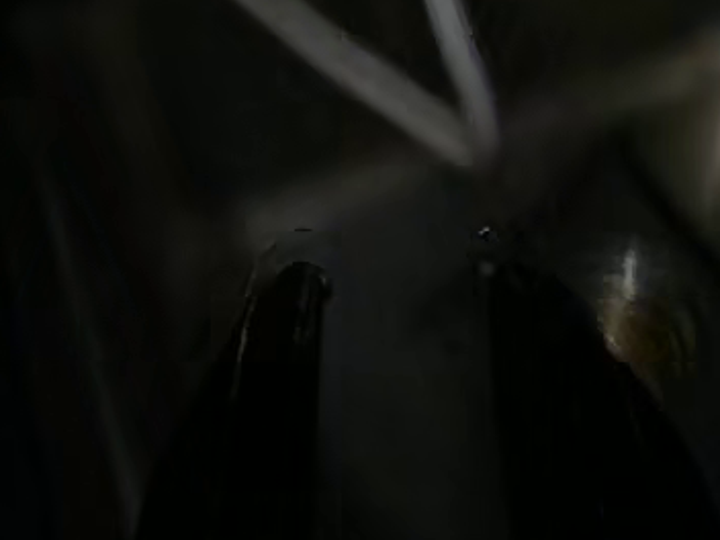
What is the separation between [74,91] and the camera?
0.337 meters

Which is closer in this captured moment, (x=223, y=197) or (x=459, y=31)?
(x=459, y=31)

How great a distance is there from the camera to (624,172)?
0.510m

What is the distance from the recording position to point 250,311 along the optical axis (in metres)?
0.097

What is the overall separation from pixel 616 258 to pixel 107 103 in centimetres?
29.5

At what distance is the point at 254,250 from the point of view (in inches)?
18.41

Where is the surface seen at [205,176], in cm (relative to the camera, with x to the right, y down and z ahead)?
(-7.9, -4.8, 41.9)

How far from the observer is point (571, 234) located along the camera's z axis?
489 mm

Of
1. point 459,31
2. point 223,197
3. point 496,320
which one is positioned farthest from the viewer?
point 223,197

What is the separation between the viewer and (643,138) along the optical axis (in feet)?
1.703

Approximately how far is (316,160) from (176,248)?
0.095 meters

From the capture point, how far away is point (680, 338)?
0.453m

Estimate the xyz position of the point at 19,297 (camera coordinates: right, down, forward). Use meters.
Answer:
(-0.092, 0.007, 0.224)

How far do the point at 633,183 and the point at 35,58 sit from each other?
0.350 meters

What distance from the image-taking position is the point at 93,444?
206mm

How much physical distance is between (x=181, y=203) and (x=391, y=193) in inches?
5.27

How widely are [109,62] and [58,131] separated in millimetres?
58

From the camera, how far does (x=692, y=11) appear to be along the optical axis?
0.513m

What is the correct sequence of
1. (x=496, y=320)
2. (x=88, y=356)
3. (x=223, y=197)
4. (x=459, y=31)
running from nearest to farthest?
(x=496, y=320), (x=88, y=356), (x=459, y=31), (x=223, y=197)

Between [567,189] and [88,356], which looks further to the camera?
[567,189]

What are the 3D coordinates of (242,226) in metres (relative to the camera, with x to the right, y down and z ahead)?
(-0.065, -0.025, 0.457)

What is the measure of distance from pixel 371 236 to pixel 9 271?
27.5 centimetres
